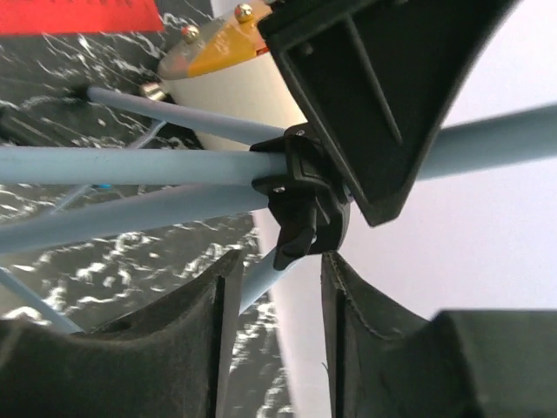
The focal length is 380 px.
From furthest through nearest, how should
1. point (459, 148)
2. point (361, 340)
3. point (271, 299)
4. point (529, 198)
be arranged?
point (271, 299) → point (529, 198) → point (459, 148) → point (361, 340)

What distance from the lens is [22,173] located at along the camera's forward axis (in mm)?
128

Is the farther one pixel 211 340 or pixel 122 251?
pixel 122 251

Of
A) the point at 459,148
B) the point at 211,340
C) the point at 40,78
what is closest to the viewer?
the point at 211,340

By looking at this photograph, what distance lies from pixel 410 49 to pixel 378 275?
56.3cm

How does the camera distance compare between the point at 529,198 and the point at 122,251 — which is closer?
the point at 122,251

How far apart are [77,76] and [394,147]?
1.215ft

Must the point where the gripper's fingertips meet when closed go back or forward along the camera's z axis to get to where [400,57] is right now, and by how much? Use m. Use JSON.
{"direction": "back", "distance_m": 0.035}

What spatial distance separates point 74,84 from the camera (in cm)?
38.5

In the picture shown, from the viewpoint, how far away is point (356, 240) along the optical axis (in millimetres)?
642

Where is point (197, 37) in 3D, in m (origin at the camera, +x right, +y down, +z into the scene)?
(-0.095, -0.200, 0.448)

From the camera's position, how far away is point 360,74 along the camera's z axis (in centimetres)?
11.8

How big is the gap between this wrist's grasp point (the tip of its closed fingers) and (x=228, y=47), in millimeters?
304

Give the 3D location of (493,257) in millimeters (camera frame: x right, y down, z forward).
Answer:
(333, 75, 564)

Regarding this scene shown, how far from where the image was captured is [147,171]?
5.30 inches

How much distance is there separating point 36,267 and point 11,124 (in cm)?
11.8

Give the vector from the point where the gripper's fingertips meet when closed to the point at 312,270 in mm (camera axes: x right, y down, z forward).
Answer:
(62, 92, 529)

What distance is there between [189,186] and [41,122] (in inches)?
9.37

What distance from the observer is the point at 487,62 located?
532mm

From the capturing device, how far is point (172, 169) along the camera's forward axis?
0.14 meters

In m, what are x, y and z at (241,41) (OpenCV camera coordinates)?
(-0.037, -0.169, 0.385)

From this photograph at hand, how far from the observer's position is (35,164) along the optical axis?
5.04 inches

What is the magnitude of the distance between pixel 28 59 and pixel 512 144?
389mm

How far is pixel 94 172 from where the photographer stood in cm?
13.2

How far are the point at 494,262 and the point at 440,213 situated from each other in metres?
0.11

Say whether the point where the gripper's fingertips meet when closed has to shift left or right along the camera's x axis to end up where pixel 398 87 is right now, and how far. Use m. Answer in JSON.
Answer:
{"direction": "right", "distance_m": 0.038}
